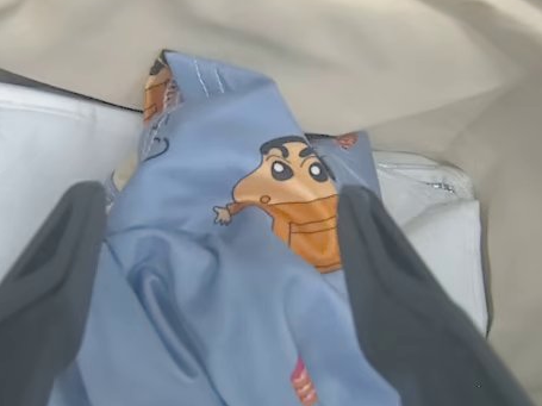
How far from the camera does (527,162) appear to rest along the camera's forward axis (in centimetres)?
23.6

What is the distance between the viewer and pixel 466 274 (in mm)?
277

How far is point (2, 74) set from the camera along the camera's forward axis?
0.245 meters

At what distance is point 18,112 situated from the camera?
0.817 ft

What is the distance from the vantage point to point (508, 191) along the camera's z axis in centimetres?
25.3

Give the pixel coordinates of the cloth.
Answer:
(220, 316)

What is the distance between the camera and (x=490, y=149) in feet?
0.818

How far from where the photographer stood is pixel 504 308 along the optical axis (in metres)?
0.262

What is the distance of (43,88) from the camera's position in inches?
9.95
